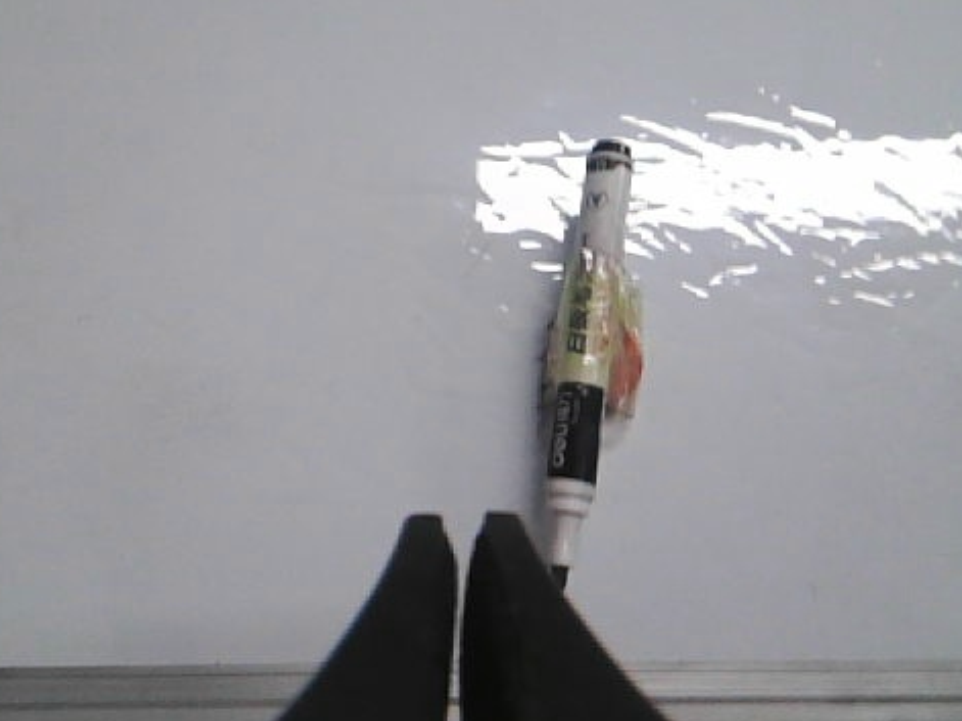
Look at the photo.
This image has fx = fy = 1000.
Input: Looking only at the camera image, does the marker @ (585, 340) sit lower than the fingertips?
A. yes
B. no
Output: B. no
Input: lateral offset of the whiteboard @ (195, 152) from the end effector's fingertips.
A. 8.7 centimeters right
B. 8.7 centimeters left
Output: B. 8.7 centimeters left
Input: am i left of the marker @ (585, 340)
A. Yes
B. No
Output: A. Yes
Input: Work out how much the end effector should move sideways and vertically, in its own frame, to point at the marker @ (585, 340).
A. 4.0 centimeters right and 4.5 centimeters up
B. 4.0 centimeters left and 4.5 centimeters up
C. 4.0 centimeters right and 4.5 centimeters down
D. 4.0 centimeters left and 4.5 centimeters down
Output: C. 4.0 centimeters right and 4.5 centimeters down
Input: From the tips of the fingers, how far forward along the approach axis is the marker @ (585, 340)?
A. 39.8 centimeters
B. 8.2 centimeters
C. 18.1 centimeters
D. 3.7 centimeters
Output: C. 18.1 centimeters
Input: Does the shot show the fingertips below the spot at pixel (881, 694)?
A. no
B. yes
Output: A. no
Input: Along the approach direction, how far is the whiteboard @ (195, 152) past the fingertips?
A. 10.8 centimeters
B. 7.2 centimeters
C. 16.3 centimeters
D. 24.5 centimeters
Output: D. 24.5 centimeters
